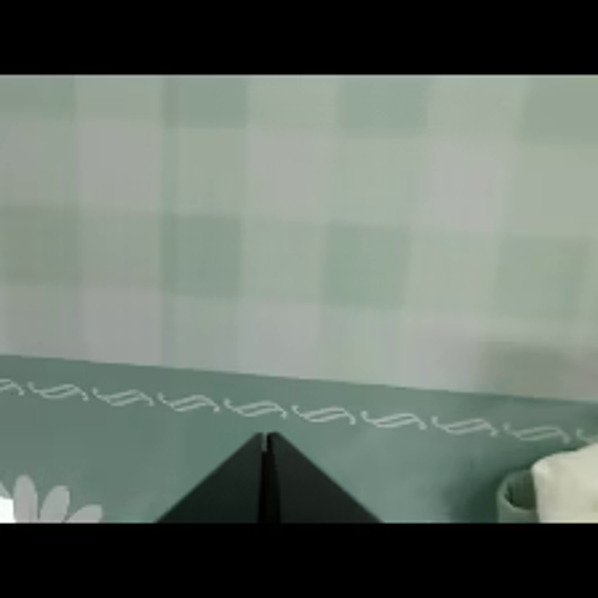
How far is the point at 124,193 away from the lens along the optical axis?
0.303 metres

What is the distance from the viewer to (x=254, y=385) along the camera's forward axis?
1.082 ft

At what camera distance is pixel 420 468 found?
33.2cm

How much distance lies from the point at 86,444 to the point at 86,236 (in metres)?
0.119

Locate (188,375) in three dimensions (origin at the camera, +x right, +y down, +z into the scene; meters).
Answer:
(-0.039, 0.023, 0.330)

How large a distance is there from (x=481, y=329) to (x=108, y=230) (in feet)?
0.637

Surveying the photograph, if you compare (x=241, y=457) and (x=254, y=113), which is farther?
(x=254, y=113)

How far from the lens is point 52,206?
30.9cm

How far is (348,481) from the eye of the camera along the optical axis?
33.9cm

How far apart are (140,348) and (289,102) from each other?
146mm

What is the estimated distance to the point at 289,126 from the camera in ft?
0.939

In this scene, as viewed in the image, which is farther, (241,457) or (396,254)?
(396,254)

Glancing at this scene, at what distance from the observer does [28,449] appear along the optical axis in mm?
352

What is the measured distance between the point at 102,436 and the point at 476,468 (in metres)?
0.206

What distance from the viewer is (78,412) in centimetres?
34.3

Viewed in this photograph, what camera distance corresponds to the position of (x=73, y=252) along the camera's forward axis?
0.315 m

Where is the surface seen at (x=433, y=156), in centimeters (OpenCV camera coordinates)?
(8.1, -8.2, 28.4)

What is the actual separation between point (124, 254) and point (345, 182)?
117 millimetres

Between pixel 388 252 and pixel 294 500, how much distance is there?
0.183 m

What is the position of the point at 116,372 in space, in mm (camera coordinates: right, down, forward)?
(-78, 22, 333)
